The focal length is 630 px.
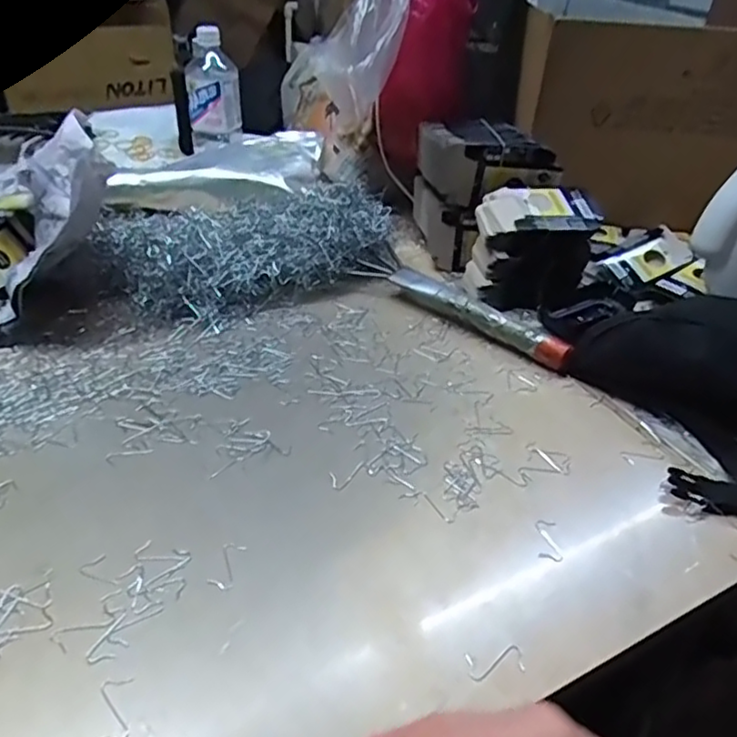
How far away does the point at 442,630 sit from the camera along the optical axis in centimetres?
39.2

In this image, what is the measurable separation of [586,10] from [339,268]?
5.779 ft

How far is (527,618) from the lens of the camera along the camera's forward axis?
15.79 inches

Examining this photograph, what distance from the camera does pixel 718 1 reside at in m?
1.23

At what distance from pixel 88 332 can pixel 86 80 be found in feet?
6.75

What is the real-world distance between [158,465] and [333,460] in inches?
5.36

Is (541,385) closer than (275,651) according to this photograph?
No

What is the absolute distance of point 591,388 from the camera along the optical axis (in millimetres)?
576

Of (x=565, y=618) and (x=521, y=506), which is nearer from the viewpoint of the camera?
(x=565, y=618)

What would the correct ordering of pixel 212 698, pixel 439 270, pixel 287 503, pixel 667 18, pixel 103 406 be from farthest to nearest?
1. pixel 667 18
2. pixel 439 270
3. pixel 103 406
4. pixel 287 503
5. pixel 212 698

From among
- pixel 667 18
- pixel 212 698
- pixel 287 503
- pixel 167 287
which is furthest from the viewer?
pixel 667 18

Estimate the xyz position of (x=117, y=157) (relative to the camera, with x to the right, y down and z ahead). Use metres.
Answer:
(-0.401, -0.337, 1.014)

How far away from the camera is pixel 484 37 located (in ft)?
2.46

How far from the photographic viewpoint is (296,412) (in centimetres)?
54.6

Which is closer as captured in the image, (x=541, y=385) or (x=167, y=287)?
(x=541, y=385)

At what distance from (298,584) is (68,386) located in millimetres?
292

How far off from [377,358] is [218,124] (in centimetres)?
51.0

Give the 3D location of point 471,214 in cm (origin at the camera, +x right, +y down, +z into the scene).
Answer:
(11.6, -17.3, 71.3)

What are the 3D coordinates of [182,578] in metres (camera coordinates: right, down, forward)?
(-0.122, 0.137, 0.415)

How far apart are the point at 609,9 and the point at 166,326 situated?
1.90 metres

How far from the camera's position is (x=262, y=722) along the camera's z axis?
1.151 feet

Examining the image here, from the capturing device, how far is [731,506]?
47.5cm

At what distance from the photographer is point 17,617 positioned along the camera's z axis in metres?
0.39
